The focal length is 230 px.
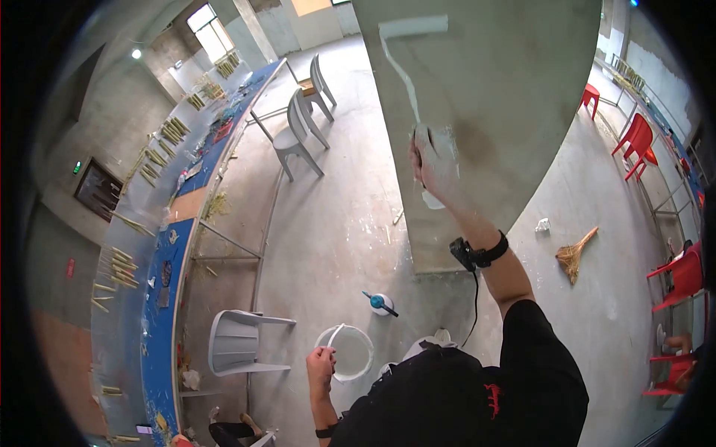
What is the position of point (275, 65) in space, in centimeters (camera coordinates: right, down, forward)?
(-122.6, -219.9, 213.4)

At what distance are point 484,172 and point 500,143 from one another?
114 mm

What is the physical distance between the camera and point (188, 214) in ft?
4.086

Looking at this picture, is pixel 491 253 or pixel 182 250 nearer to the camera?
pixel 491 253

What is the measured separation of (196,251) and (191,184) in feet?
3.963

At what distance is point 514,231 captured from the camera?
160.6 cm

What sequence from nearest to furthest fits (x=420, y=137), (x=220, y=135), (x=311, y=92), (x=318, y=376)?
1. (x=420, y=137)
2. (x=318, y=376)
3. (x=220, y=135)
4. (x=311, y=92)

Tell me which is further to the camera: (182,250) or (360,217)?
(360,217)

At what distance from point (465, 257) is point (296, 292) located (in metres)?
1.582

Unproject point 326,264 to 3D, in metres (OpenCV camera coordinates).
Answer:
(-0.357, 0.221, 1.811)

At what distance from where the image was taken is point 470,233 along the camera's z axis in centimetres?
35.9

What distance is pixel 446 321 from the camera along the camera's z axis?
142.8 centimetres

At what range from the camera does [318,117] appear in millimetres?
2621

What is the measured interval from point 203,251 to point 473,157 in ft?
9.106

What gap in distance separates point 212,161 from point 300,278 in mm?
1202

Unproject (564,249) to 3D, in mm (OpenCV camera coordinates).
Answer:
(1585, 107, 1375)

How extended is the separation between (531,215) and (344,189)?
5.456ft

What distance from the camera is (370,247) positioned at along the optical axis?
1761 millimetres

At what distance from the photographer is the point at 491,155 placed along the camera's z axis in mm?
522

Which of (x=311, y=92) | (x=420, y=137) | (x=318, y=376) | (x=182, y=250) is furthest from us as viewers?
(x=311, y=92)

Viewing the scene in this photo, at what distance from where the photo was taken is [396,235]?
5.751 feet

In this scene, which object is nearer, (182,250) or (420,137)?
(420,137)

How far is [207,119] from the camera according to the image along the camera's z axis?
6.010 feet
